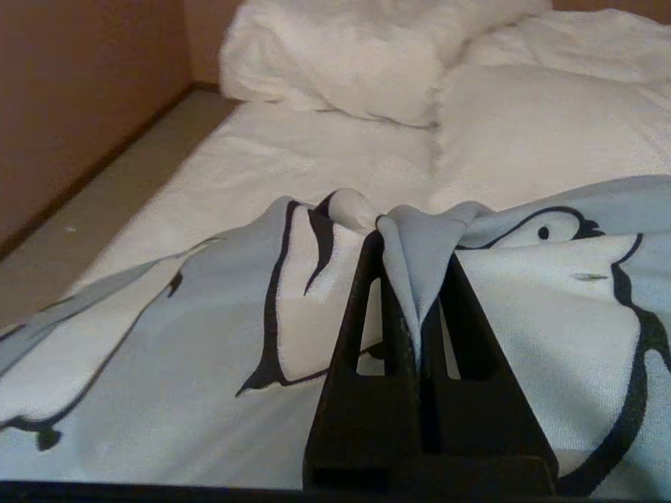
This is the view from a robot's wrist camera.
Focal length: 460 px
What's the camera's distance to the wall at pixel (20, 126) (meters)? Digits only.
1.40
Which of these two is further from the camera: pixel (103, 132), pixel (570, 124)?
pixel (103, 132)
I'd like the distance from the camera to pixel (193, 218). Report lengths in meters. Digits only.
0.74
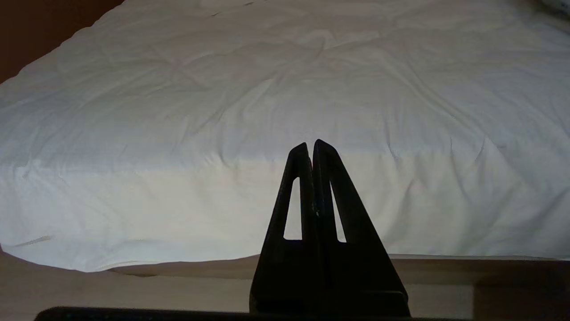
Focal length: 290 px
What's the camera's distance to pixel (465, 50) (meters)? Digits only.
0.46
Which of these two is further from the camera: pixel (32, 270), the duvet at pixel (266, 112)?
pixel (32, 270)
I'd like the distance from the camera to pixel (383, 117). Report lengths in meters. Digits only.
0.39
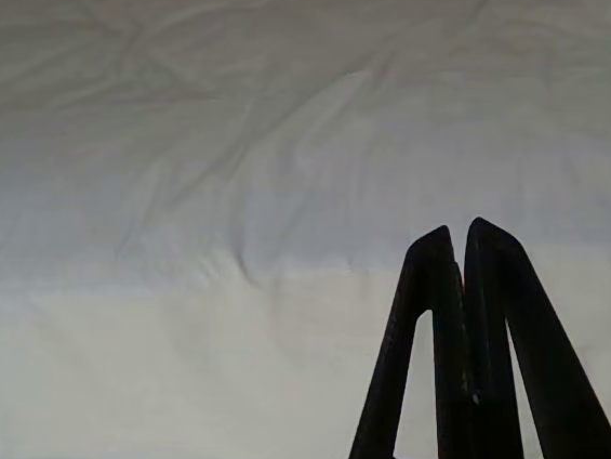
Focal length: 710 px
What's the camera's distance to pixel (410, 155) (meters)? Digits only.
0.42
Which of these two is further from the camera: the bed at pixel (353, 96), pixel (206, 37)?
pixel (206, 37)
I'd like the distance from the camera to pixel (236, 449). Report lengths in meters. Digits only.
0.50
